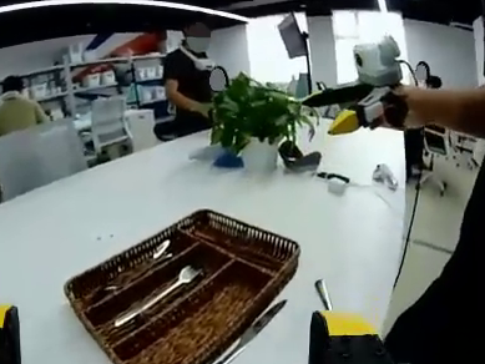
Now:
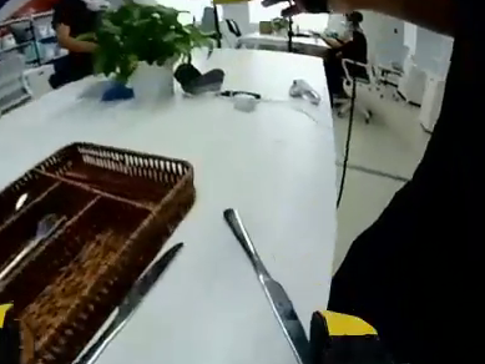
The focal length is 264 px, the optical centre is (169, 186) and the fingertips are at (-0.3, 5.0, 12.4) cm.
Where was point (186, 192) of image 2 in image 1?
[293, 264]
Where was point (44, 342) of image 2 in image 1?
[184, 356]
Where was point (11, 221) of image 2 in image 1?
[162, 266]
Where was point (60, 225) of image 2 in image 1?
[201, 275]
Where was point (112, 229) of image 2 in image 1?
[238, 284]
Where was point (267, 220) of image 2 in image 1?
[343, 291]
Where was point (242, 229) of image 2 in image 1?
[326, 296]
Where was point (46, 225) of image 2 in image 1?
[188, 273]
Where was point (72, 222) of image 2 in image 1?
[215, 276]
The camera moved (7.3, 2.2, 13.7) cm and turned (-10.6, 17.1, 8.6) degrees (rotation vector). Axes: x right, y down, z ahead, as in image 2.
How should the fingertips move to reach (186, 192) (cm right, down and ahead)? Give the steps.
Same point in image 1: (293, 264)
Lens distortion: too large to triangulate
Depth by eye ≈ 32.4 cm
Right of the camera = (x − centre x) × depth / focal length = (186 − 169) × 32.4 / 264 = 2.1 cm
Down from the camera = (y − centre y) × depth / focal length = (192 − 186) × 32.4 / 264 = 0.7 cm
From the fingertips = (right, down, depth) − fingertips = (2.1, 0.7, 32.4) − (-0.3, 5.0, 12.4) = (2.4, -4.3, 20.0) cm
Between the fingers? no
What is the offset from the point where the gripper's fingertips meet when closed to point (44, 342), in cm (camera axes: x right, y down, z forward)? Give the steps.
Same point in image 1: (184, 356)
Lens distortion: too large to triangulate
Depth by eye ≈ 15.9 cm
Right of the camera ≈ -9.6 cm
Down from the camera ≈ 11.9 cm
From the fingertips = (right, down, depth) − fingertips = (-9.6, 11.9, 15.9) − (-0.3, 5.0, 12.4) = (-9.3, 6.9, 3.5) cm
Between the fingers? no
